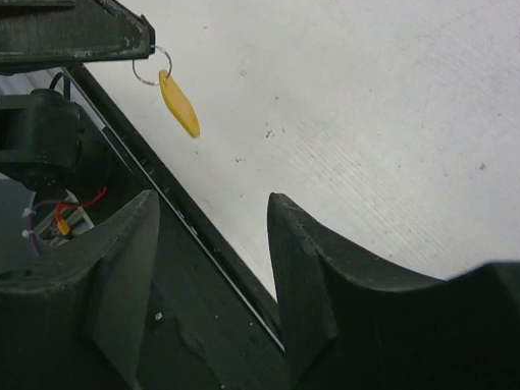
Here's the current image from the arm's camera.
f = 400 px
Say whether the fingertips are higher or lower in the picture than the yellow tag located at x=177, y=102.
lower

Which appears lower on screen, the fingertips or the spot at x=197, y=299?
the spot at x=197, y=299

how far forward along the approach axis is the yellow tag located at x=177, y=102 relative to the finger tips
roughly 6.3 cm

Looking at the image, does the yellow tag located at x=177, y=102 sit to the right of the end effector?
nope

